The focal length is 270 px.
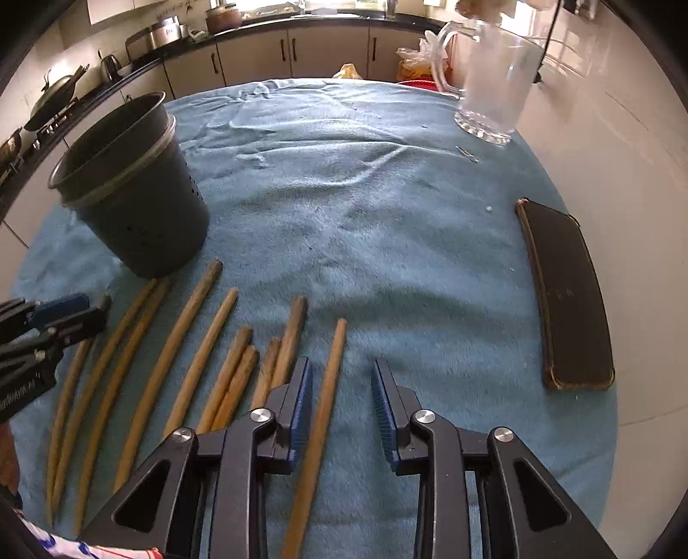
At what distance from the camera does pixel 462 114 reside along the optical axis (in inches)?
9.50

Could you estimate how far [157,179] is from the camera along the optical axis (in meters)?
0.102

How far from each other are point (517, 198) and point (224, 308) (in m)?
0.254

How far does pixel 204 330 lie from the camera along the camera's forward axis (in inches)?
5.35

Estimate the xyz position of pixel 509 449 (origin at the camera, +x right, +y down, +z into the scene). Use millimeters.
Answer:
(50, 45, 56)

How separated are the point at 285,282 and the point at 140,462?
144 millimetres

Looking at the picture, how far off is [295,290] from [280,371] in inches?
1.83

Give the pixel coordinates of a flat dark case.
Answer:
(567, 301)

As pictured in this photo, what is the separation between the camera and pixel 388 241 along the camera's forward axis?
162mm

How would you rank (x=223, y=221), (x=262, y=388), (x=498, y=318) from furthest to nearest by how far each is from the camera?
1. (x=223, y=221)
2. (x=498, y=318)
3. (x=262, y=388)

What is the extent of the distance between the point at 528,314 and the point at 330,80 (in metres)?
0.401

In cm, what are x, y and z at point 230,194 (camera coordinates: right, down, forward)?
(-8.5, -8.1, 18.3)

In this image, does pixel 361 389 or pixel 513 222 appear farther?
pixel 513 222

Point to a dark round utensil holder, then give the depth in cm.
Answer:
[142,219], 10.9 cm

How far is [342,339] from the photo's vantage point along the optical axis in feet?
0.439

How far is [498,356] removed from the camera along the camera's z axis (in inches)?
5.13

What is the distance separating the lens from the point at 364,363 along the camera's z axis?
0.425 ft

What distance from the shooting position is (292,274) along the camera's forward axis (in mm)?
151

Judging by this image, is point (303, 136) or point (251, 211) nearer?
point (251, 211)

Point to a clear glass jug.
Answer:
(490, 86)
